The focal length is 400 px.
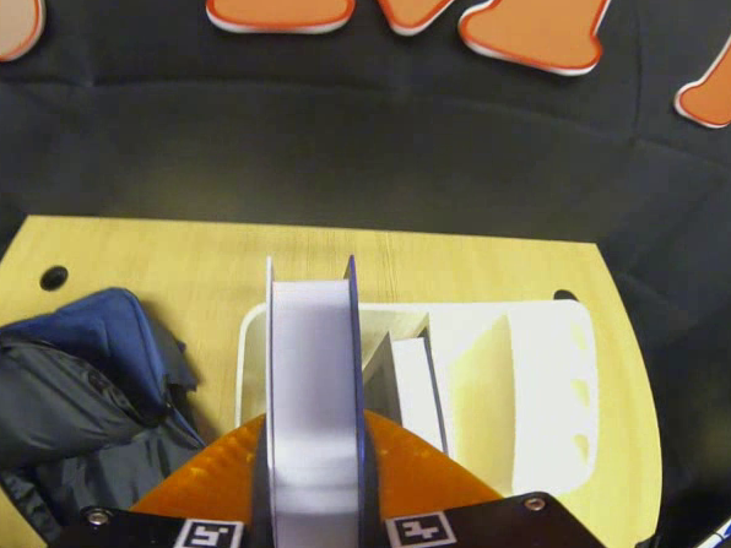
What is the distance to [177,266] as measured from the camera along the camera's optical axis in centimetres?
55.8

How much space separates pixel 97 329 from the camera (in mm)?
372

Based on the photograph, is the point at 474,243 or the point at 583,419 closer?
the point at 583,419

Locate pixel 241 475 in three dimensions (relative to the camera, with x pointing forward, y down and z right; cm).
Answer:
(9.7, 6.7, -3.3)

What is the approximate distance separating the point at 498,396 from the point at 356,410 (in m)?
0.282

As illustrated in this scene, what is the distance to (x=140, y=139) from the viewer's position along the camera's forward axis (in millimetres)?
397

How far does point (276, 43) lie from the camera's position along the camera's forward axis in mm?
290

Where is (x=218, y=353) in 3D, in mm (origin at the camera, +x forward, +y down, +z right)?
(488, 123, -190)

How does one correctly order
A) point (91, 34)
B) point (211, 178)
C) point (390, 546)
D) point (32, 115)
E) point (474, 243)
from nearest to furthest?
point (390, 546)
point (91, 34)
point (32, 115)
point (211, 178)
point (474, 243)

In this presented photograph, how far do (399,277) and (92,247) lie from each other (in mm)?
511

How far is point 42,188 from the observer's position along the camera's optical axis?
0.421 m

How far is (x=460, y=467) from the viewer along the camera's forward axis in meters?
0.103

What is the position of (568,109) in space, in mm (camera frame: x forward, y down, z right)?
(369, -201, 239)

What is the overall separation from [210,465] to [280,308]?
7.1 centimetres

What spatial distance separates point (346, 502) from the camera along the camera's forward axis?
0.111 m

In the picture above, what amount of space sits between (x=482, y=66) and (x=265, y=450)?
38.5 cm

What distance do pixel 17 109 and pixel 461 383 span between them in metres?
0.657

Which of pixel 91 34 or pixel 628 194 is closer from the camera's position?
pixel 91 34

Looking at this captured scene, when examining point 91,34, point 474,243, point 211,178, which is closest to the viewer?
point 91,34

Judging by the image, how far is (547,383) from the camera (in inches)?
13.71

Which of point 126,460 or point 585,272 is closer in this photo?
point 126,460

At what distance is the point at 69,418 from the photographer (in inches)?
10.20

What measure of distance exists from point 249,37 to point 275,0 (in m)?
0.052
